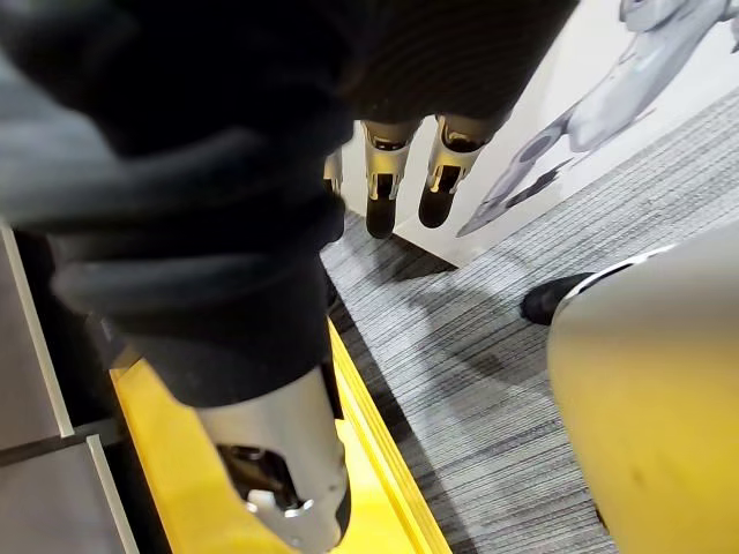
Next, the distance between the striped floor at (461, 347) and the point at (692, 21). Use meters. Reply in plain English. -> Approximately 0.442 metres.
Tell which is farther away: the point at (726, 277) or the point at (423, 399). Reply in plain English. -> The point at (423, 399) lies farther out.
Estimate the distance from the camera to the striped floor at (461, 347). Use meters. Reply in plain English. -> It's 0.556 metres away.
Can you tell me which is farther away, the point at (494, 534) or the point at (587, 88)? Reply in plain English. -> Probably the point at (494, 534).
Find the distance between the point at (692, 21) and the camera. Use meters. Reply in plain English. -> Close to 0.188 metres.
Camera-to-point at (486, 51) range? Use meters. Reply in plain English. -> Somewhere near 0.063 metres.
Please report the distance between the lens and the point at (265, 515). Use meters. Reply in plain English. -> Estimated at 0.079 metres.
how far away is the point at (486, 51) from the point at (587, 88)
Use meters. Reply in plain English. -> Just about 0.206 metres.
